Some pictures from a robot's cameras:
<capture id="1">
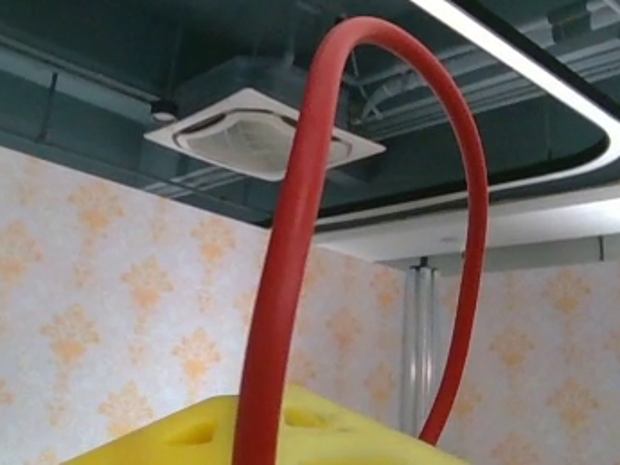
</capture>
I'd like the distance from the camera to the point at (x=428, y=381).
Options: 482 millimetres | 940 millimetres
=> 940 millimetres
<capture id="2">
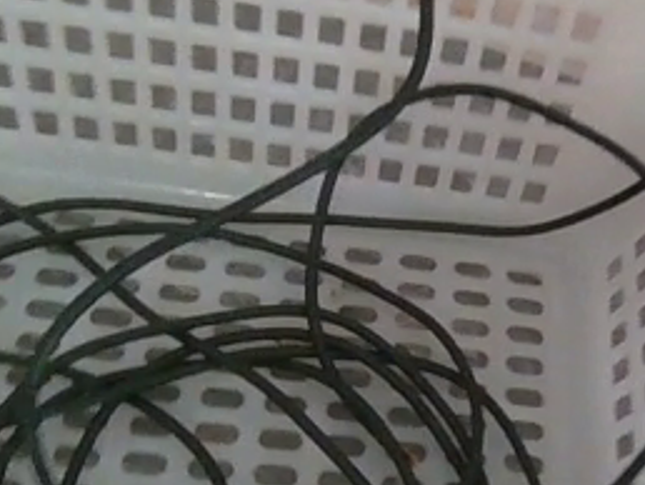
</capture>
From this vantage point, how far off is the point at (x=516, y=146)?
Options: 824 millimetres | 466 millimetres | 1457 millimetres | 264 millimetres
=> 264 millimetres
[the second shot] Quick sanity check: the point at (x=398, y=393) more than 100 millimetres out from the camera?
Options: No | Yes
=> Yes
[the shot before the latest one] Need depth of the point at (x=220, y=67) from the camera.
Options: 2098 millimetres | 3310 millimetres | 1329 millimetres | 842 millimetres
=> 3310 millimetres
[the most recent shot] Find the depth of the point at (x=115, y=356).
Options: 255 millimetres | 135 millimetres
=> 255 millimetres
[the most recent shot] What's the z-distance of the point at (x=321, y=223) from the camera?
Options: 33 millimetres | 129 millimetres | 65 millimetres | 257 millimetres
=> 257 millimetres
